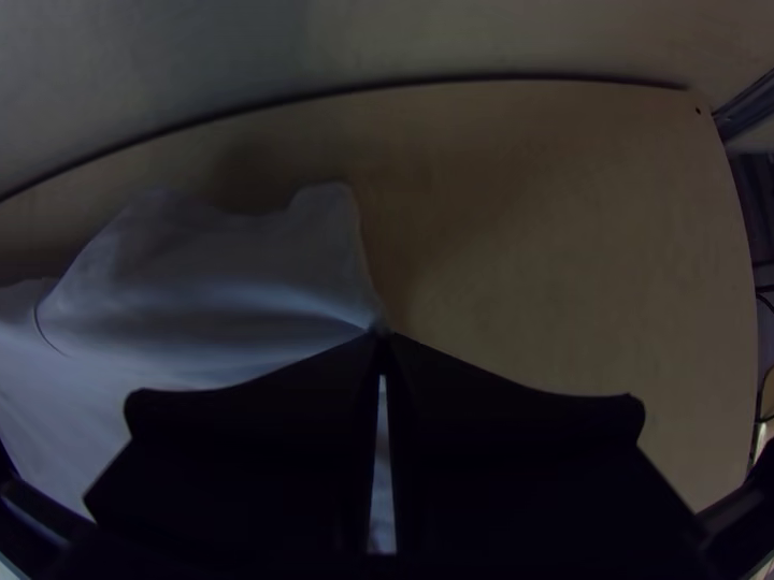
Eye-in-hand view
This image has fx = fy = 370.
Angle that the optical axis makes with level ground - 88°
